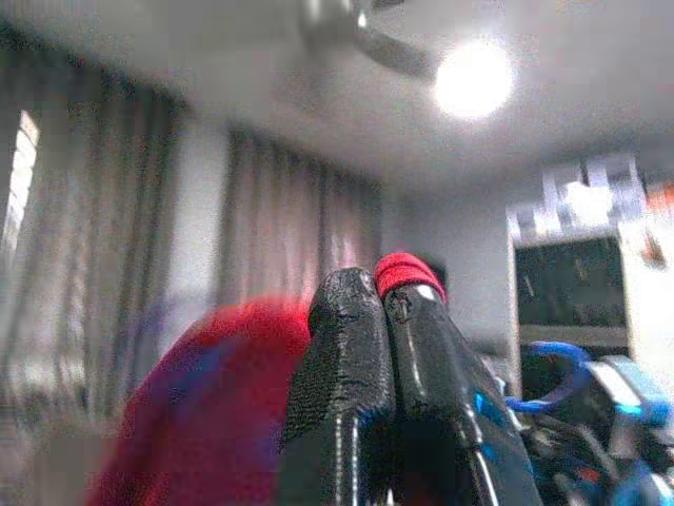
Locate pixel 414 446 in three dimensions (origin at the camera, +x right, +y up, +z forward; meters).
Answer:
(0.010, -0.026, 0.059)

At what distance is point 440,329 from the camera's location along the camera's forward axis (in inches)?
2.74

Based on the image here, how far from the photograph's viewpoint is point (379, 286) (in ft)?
0.29

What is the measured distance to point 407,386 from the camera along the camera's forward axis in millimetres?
62

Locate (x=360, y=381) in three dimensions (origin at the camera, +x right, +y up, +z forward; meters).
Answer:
(0.003, -0.018, 0.059)

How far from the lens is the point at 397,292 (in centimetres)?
8.3

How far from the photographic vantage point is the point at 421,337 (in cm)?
6.8

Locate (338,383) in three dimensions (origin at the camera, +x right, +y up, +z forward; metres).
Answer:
(0.000, -0.018, 0.059)

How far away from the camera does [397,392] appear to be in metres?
0.06

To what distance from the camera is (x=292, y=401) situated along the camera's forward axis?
0.211ft

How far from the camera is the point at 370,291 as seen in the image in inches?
3.24

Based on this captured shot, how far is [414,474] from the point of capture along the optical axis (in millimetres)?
59
